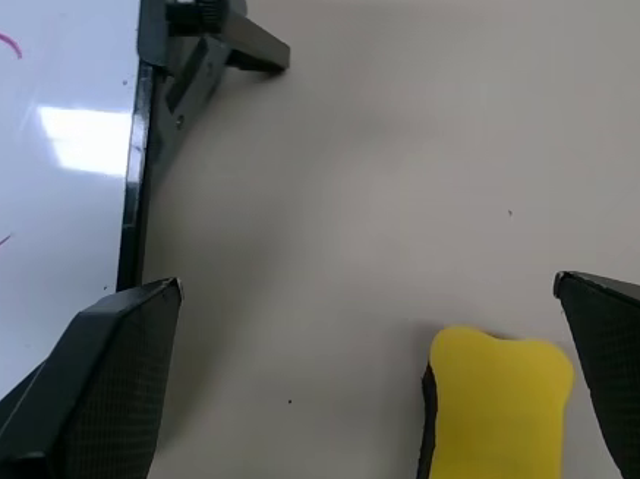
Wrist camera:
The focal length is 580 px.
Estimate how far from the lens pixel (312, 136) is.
Somewhere near 205 mm.
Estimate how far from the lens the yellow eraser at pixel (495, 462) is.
Somewhere near 153 mm.
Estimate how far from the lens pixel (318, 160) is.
Somewhere near 203 mm.
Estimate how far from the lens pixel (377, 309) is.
Somewhere near 184 mm.
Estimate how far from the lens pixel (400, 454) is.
Somewhere near 162 mm.
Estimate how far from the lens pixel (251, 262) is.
Somewhere near 190 mm.
